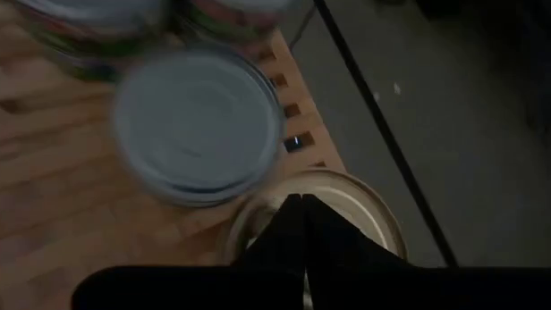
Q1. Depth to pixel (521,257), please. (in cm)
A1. 137.1 centimeters

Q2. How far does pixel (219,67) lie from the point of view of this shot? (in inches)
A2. 5.9 inches

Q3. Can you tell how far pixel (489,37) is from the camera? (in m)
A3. 1.794 meters

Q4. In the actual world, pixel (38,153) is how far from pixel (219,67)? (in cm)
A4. 12.3 centimeters

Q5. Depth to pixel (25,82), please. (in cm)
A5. 17.9 centimeters

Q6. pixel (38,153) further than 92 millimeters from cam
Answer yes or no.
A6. yes

